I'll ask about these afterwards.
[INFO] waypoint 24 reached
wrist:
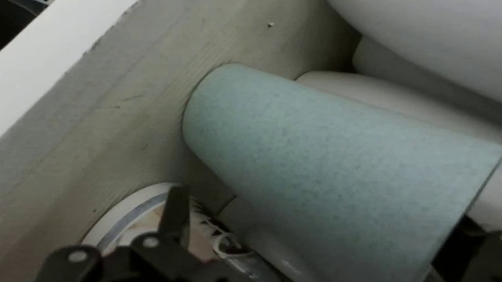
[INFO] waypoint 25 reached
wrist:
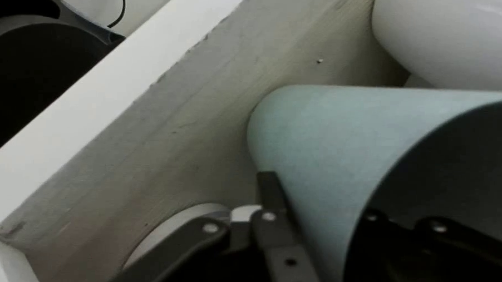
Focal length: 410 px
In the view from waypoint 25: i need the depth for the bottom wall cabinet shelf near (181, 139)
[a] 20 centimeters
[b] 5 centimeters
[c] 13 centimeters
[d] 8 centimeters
a
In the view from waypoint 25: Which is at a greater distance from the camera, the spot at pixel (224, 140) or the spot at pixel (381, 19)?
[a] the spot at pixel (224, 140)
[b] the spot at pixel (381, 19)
b
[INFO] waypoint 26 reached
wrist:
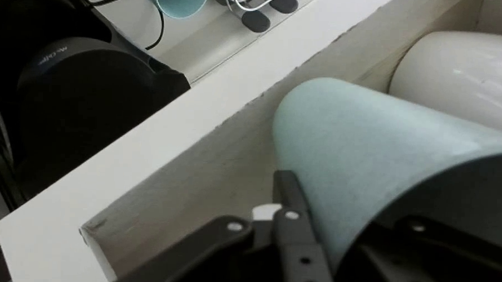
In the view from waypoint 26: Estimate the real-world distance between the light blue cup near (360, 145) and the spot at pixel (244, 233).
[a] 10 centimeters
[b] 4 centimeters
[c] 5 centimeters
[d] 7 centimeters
c
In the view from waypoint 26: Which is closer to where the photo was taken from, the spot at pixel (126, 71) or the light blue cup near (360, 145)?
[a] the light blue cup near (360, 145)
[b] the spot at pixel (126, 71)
a
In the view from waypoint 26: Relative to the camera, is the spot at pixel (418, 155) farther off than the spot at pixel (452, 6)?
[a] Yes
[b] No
b
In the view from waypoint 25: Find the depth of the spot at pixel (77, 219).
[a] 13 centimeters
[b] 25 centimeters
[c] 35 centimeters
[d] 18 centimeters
d
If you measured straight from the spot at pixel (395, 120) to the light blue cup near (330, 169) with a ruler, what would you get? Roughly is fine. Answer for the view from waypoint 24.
3 centimeters.
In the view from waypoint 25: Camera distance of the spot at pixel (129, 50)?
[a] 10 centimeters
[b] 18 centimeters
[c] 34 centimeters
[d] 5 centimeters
b
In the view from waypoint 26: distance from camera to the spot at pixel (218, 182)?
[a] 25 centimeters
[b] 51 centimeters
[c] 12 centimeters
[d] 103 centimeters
a
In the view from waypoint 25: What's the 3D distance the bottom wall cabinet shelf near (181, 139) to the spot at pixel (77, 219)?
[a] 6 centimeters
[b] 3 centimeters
a
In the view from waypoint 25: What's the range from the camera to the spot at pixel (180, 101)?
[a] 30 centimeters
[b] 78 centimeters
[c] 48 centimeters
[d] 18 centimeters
d
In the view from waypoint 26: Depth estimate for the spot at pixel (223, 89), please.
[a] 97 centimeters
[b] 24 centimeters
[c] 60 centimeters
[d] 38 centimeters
b
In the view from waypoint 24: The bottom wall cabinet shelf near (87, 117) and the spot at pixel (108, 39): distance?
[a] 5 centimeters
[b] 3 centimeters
b
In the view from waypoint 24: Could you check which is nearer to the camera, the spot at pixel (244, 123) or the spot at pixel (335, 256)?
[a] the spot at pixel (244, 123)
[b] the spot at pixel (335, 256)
b
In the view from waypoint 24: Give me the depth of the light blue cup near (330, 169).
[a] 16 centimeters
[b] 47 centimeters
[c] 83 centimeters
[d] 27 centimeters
a
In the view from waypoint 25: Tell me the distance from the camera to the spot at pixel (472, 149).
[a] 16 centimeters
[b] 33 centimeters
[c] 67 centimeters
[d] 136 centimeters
a
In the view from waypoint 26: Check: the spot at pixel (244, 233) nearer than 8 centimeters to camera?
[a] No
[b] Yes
a
